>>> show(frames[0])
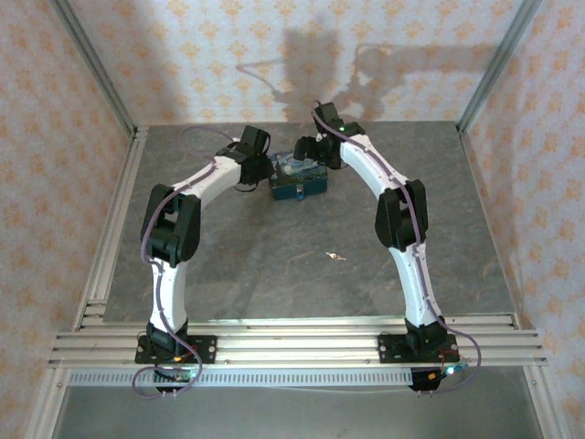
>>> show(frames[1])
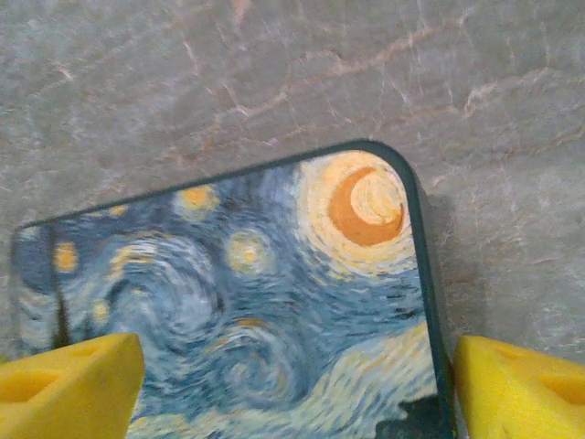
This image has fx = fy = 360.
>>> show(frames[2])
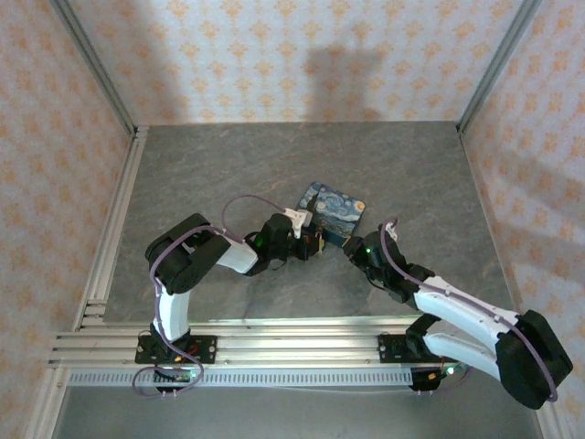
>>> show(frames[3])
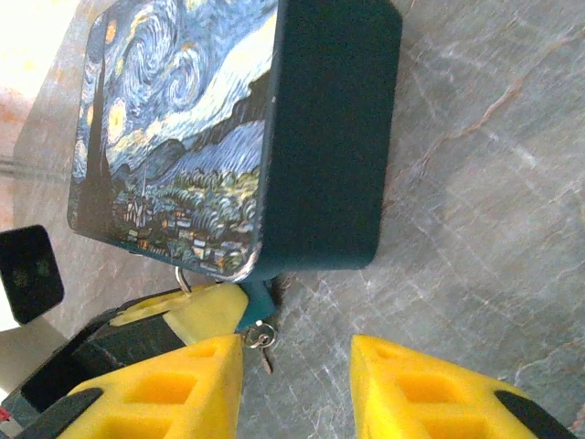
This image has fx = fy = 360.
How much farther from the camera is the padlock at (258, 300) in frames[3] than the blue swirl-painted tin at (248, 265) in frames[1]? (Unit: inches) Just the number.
2.8
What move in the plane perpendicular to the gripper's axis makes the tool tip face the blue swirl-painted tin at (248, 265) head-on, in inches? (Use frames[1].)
left 0.6; up 0.3
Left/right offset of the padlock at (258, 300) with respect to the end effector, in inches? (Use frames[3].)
left 0.8
